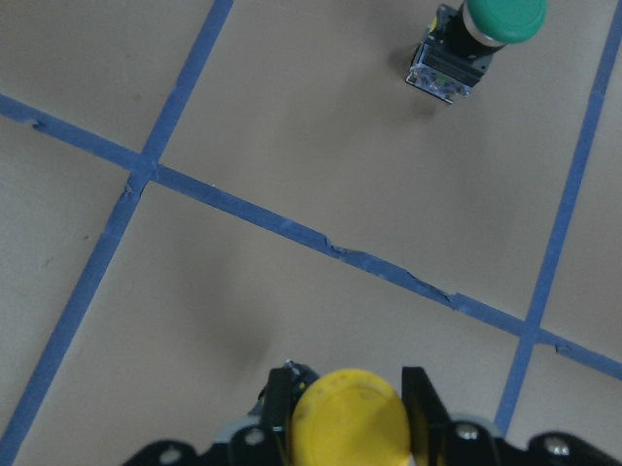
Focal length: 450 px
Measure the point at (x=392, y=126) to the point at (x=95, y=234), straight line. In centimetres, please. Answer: 17.3 centimetres
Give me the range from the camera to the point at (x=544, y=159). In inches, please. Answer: 11.0 inches
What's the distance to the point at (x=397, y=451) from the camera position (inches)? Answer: 5.4 inches
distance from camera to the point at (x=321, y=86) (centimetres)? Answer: 25.9 centimetres
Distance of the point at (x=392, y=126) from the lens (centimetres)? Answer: 26.4 centimetres
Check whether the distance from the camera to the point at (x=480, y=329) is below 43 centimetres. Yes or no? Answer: yes
